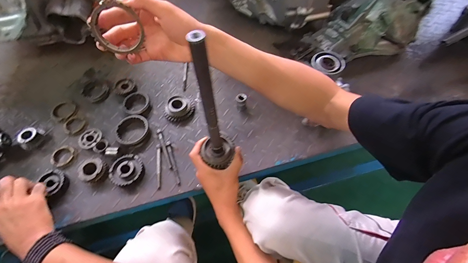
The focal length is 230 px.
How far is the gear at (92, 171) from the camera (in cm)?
50.3
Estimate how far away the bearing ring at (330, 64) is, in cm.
47.5
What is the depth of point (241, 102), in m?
0.56
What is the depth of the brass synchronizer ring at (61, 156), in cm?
53.3
